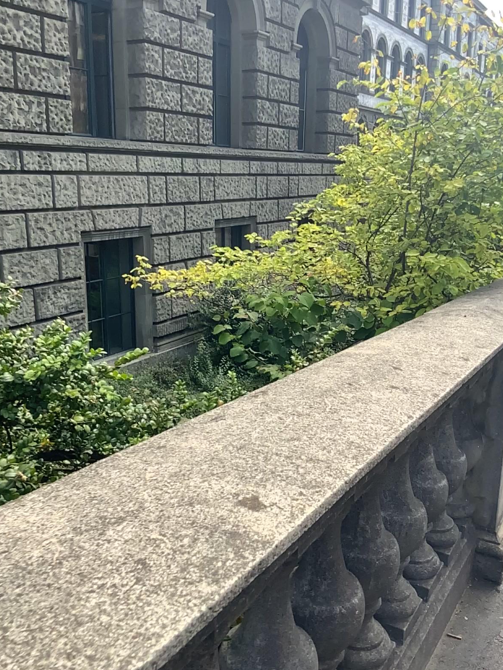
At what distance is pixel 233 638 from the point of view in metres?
1.18

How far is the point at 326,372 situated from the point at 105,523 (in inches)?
32.1

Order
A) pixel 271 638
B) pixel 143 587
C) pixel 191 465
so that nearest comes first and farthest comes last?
pixel 143 587 < pixel 191 465 < pixel 271 638

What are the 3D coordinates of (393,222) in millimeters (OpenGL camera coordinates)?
(792, 627, -3783)

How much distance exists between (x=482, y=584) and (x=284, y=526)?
85.1 inches

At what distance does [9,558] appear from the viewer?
0.72 meters

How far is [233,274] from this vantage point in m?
4.03

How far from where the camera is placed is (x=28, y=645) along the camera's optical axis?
595 millimetres

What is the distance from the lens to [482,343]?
77.0 inches

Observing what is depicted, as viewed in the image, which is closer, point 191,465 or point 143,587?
point 143,587

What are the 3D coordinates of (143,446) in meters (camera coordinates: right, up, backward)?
(-0.17, -0.18, -1.08)

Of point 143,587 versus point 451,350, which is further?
point 451,350

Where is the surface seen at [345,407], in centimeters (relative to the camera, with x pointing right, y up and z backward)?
(18, -14, -130)

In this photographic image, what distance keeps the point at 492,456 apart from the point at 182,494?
220cm

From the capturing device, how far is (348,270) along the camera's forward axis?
3.80m

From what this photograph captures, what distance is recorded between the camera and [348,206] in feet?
13.1

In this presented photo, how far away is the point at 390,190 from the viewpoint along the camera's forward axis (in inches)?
148

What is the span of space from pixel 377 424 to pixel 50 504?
0.62 m

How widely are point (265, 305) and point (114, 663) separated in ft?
10.7

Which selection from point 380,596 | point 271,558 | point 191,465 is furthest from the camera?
point 380,596

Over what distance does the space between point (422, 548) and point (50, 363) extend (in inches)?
50.2

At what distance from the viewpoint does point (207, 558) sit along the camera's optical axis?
760mm
